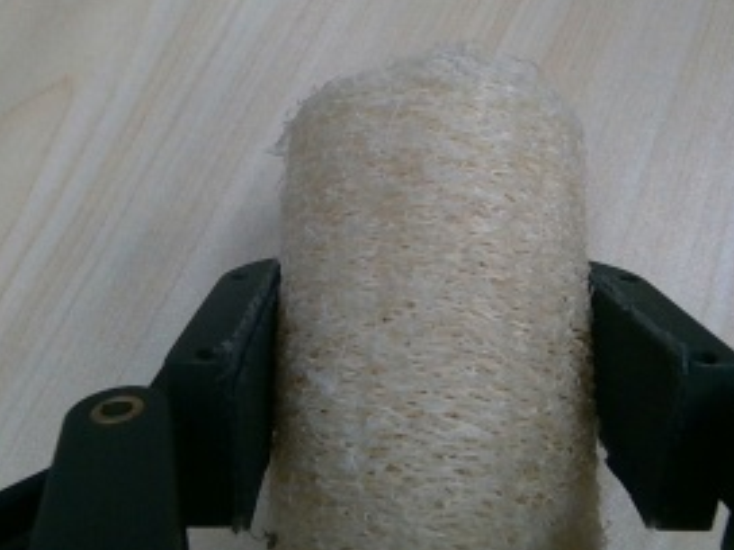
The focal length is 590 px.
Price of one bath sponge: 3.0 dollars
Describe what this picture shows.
A black two-jawed gripper holds a beige, rough-textured cylinder that looks like a loofah, above a pale surface with wood grain.
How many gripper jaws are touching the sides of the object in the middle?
Two gripper jaws are touching it.
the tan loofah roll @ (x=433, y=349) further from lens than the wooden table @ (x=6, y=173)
No.
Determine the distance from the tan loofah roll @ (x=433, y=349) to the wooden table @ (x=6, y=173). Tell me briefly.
About 11.3 cm apart.
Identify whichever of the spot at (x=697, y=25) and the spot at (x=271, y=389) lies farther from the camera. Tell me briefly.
The spot at (x=697, y=25) is deeper.
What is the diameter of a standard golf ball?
About 43 millimetres
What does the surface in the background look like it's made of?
Pale wood or wood-look laminate
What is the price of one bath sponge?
3.0 dollars
